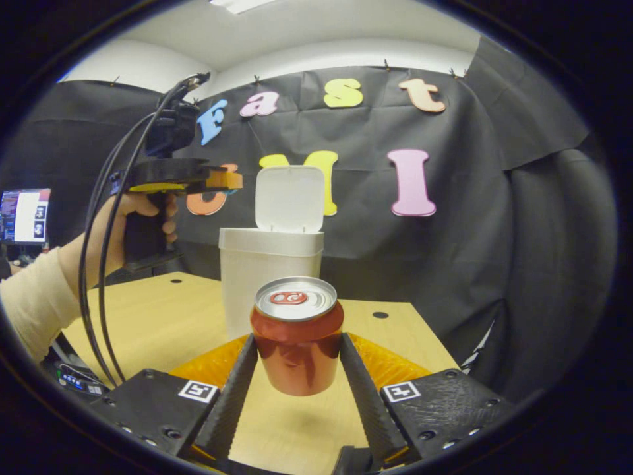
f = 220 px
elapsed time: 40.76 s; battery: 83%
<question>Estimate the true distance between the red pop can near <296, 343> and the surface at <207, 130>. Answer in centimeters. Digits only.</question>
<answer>135.4</answer>
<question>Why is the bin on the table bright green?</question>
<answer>It isn't green; it's white.</answer>
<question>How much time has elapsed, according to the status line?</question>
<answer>The elapsed time is 40.76 s.</answer>
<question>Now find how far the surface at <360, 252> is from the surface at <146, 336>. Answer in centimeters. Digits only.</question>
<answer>75.8</answer>
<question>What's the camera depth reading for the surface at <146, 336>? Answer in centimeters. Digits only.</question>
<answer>32.5</answer>
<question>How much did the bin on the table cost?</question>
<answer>I can't tell from the photo.</answer>
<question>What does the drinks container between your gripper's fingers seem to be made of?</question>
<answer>It seems to be made of metal, probably aluminum.</answer>
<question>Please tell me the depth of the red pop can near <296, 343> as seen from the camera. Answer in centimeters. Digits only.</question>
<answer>10.0</answer>
